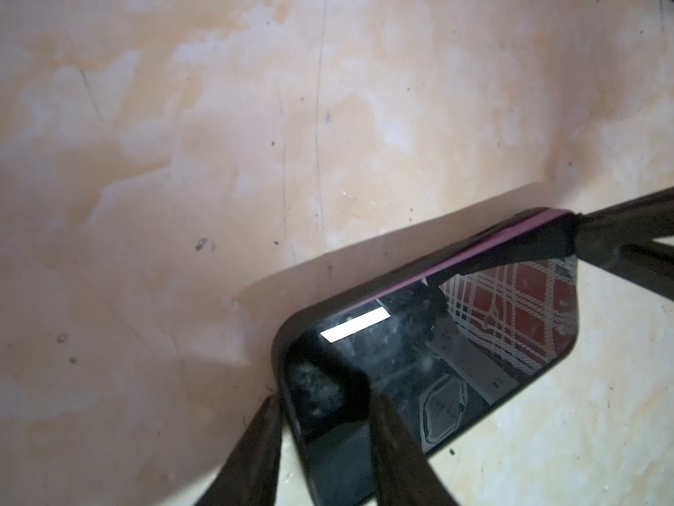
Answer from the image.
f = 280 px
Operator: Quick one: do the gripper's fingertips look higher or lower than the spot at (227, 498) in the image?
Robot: The gripper's fingertips are higher in the image.
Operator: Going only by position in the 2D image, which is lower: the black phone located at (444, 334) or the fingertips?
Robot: The fingertips are lower in the 2D image.
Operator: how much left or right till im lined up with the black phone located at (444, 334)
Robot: About 5 centimetres to the right, I think.
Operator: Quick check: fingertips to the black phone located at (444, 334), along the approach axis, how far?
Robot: The black phone located at (444, 334) is 2 centimetres ahead.
